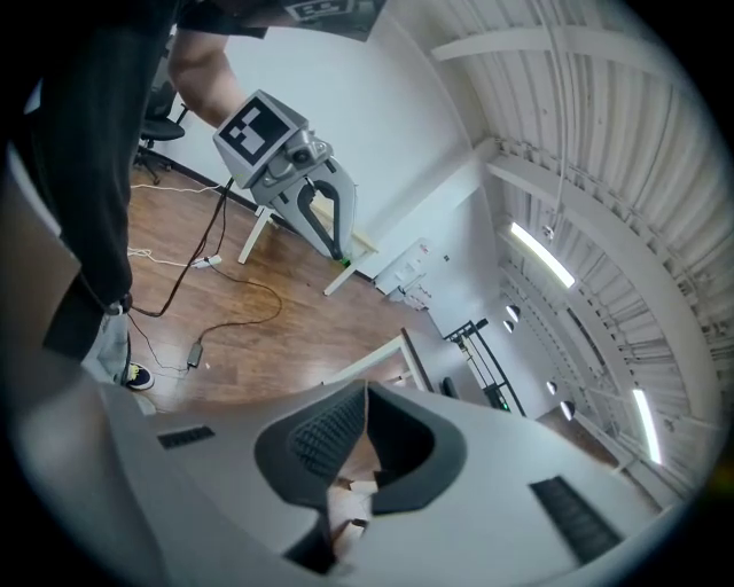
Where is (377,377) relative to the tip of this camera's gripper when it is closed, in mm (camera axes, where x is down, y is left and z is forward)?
(904, -132, 1653)

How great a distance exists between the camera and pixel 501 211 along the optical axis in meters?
2.883

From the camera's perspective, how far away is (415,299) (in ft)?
13.849

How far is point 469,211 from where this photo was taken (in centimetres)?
278.5

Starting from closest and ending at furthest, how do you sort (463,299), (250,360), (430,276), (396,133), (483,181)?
(250,360), (396,133), (483,181), (430,276), (463,299)

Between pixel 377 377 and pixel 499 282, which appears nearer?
pixel 377 377

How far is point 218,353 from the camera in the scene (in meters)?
0.755

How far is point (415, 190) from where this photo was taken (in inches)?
89.59

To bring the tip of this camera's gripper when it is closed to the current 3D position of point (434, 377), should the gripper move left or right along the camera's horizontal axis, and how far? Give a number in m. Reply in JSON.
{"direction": "right", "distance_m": 0.334}

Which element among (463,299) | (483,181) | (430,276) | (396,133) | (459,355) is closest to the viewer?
(459,355)

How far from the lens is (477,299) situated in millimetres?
5727

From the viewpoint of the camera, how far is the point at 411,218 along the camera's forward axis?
7.628 ft

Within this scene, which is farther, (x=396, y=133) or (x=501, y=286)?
(x=501, y=286)

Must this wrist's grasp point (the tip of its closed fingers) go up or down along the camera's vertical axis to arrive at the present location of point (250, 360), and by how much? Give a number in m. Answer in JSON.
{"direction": "down", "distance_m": 0.372}

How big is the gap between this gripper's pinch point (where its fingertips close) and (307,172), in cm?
21.6

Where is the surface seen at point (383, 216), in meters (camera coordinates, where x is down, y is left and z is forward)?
(-1.114, -0.259, 2.480)

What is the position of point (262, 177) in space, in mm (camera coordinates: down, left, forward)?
(-142, 131, 176)

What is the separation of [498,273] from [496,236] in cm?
193.4

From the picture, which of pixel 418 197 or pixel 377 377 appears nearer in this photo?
pixel 377 377

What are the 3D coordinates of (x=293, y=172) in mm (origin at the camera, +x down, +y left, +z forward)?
(-139, 87, 173)

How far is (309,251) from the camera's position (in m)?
2.219

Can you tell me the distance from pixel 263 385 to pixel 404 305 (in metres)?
3.416

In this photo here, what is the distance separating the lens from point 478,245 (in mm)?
3588

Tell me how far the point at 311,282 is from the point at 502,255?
512.8cm

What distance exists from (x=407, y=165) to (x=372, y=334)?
2.265 metres

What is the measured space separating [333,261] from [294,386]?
1.891 m

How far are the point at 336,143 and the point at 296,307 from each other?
1839 mm
